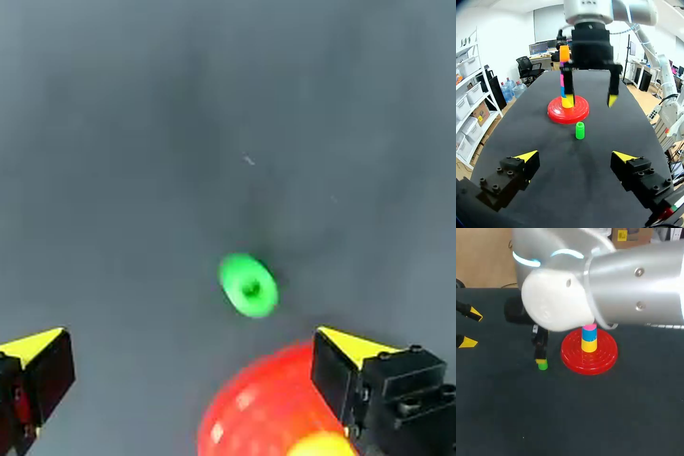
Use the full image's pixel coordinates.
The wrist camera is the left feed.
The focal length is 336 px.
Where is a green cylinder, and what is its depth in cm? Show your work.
Position in the image: (249, 287)
Opposite edges: (228, 299), (268, 271)
Size in pixels = √((268 − 228)² + (299 − 271)²) = 49 px
Real size ≈ 2.4 cm
Distance = focal length × real size / size in pixels = 336 × 2.4 / 49 = 16.5 cm
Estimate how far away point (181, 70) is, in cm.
21.9
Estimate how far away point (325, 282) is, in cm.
20.5
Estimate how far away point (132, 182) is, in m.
0.215
